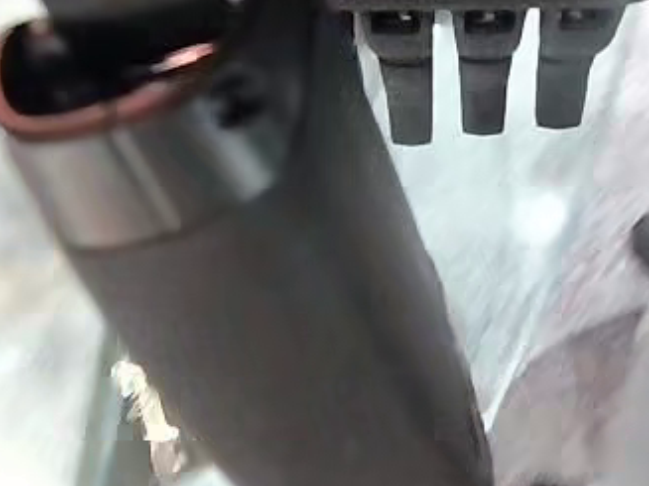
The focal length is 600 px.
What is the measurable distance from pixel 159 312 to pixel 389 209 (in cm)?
2.8

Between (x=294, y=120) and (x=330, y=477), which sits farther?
(x=330, y=477)

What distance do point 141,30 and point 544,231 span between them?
587mm

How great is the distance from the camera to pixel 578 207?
0.581 metres

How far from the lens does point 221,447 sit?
0.265 feet

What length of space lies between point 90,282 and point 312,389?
27 millimetres

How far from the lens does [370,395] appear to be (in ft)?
0.259

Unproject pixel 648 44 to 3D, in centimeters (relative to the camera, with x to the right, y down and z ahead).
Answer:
(32.2, -19.9, 54.0)

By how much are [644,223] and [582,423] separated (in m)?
0.215

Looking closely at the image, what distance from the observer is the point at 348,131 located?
0.215 ft

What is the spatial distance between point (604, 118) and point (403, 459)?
574 mm

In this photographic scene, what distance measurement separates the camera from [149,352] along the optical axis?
0.073m

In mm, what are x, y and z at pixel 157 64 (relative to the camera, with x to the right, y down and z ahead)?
(-17, -18, 63)

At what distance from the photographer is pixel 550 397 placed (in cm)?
61.5

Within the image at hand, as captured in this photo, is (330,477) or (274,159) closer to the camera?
(274,159)

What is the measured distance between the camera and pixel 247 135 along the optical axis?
0.190ft

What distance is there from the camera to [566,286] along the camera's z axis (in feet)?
1.963

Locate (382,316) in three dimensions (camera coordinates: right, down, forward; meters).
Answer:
(0.007, 0.009, 0.075)

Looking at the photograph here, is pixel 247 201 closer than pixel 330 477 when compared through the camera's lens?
Yes

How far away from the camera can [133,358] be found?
3.02 inches
